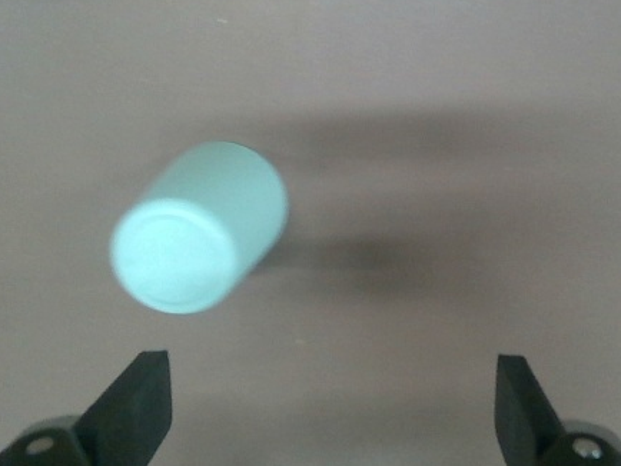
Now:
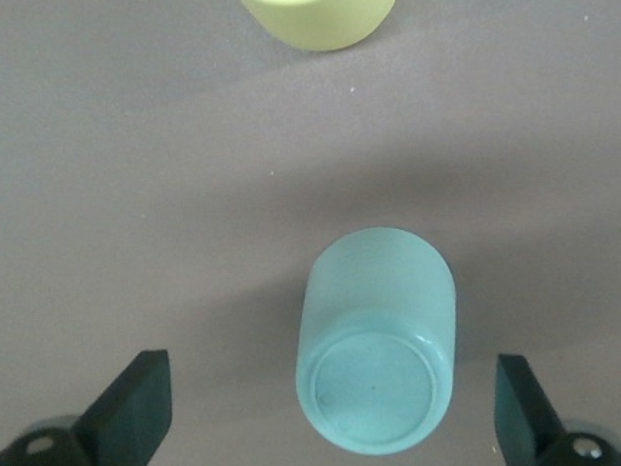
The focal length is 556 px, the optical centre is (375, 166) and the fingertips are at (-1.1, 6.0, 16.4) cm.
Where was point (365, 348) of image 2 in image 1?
[173, 230]
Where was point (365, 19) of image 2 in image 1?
out of view
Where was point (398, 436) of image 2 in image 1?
[186, 301]
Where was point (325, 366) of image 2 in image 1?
[135, 236]
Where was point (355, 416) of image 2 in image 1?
[154, 279]
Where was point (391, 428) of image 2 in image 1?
[181, 293]
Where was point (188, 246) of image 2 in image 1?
[66, 129]
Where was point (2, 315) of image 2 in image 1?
out of view
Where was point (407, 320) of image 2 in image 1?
[217, 218]
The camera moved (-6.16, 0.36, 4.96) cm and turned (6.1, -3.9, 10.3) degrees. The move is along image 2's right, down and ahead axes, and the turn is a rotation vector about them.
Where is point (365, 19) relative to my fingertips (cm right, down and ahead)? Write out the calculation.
Match in image 1: out of view, so can't triangulate
Estimated depth: about 23.2 cm
Right of the camera = (x - centre x) * depth / focal length = (365 - 375) * 23.2 / 556 = -0.4 cm
Down from the camera = (y - centre y) * depth / focal length = (19 - 166) * 23.2 / 556 = -6.1 cm
Offset = (right, down, depth) - fingertips = (-0.4, -6.1, 23.2) - (-1.1, 6.0, 16.4) = (0.7, -12.1, 6.8) cm
Between the fingers? no
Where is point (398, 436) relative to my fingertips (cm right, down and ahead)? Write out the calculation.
Match in image 1: (186, 301)
Lens distortion: small
Without the rotation = (186, 301) rotated by (-6.1, 3.9, -10.3) degrees = (254, 391)
Disparity in x = 254 - 398 = -144 px
Pixels from centre = 254 - 375 = -121 px
Depth = (focal length * move right - pixels from centre * move ahead) / disparity = (556 * (-6.16) - (-121) * 4.96) / (-144) = (-3424.96 - (-600.16)) / (-144) = -2824.8 / (-144) = 19.6 cm
Right of the camera = (x - centre x) * depth / focal length = (398 - 375) * 19.6 / 556 = 0.8 cm
Down from the camera = (y - centre y) * depth / focal length = (436 - 166) * 19.6 / 556 = 9.5 cm
Offset = (right, down, depth) - fingertips = (0.8, 9.5, 19.6) - (-1.1, 6.0, 16.4) = (1.9, 3.5, 3.2) cm
Between the fingers? no
